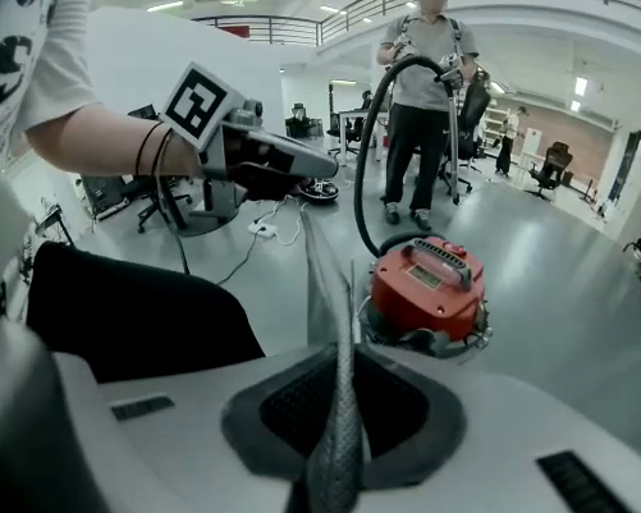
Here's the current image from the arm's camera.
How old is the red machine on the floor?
I can't tell its age from the photo.

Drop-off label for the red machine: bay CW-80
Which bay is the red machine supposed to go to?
Bay CW-80

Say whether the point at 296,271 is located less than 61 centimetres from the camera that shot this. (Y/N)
N.

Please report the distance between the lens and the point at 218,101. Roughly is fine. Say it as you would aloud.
Fourteen centimetres.

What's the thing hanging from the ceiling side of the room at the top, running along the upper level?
A metal railing

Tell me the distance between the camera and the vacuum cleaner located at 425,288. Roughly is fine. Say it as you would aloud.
Thirty centimetres.

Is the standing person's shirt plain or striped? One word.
Plain

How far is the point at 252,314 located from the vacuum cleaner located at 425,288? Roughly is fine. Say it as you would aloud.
Seventy-five centimetres.

